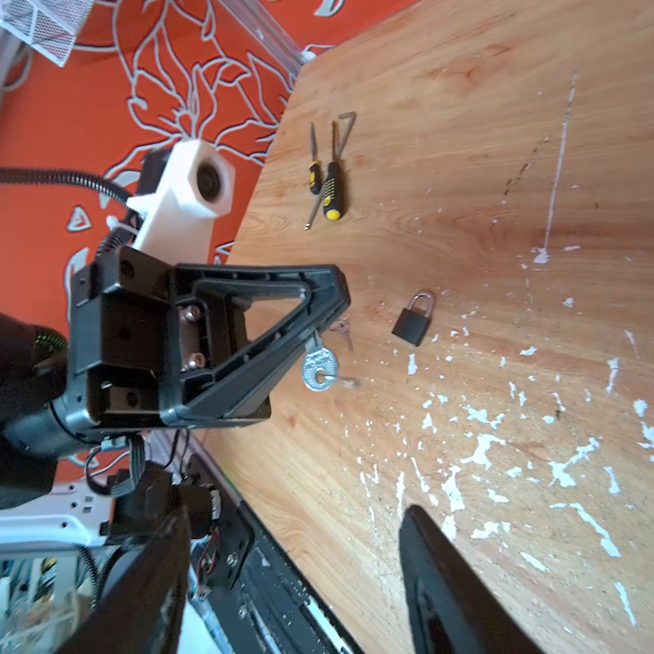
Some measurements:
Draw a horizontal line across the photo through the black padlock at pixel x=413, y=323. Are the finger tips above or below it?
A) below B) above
A
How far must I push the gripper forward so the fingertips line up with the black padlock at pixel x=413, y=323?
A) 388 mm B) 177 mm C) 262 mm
C
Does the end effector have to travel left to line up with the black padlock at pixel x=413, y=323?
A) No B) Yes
A
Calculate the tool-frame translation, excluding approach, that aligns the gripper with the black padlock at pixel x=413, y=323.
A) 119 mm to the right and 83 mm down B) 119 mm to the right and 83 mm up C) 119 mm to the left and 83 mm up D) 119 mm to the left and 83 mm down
A
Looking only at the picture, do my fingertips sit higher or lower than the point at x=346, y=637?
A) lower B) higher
B
